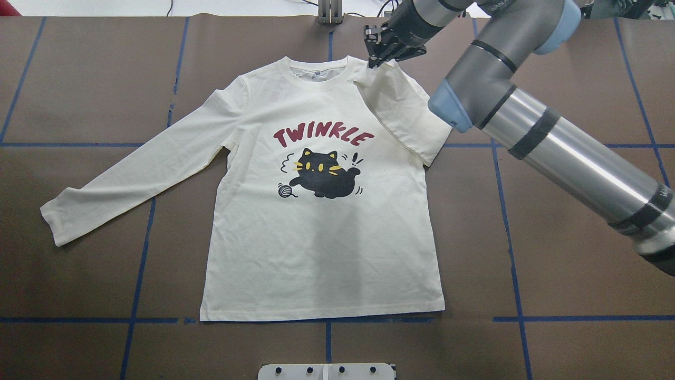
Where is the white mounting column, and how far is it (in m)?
(357, 371), 0.709 m
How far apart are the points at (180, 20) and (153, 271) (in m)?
0.690
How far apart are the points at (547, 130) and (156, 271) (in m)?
0.772
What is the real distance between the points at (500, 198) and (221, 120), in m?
0.692
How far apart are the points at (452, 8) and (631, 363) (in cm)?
76.8
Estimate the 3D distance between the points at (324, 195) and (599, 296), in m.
0.630
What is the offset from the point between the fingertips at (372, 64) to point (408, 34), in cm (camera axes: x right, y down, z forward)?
4.4, 0.4, -14.8
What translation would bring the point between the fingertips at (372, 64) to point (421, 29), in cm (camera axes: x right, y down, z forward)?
6.0, 0.4, -16.4
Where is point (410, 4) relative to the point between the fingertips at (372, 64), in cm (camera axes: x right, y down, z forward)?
4.1, -2.7, -18.0
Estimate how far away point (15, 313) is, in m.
0.751
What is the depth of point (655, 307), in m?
0.773
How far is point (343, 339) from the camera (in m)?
0.742
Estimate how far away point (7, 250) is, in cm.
79.1
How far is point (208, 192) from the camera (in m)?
0.853
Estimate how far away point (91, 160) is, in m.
0.873
